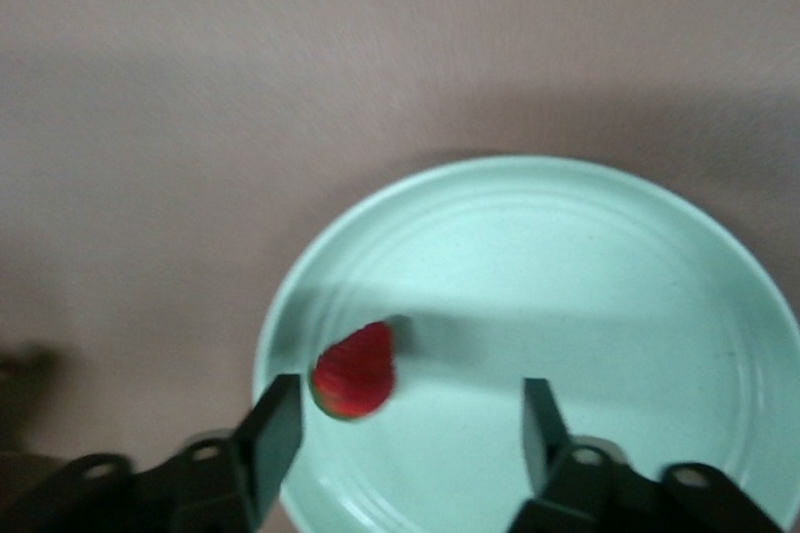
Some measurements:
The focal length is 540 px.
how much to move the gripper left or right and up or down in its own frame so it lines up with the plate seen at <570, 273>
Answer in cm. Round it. Right 6 centimetres, up 4 centimetres.
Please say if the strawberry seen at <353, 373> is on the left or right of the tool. Left.
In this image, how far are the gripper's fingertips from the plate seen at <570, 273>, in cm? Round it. Approx. 8 centimetres.
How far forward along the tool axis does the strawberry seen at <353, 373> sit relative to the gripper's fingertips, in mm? Approx. 18 millimetres.
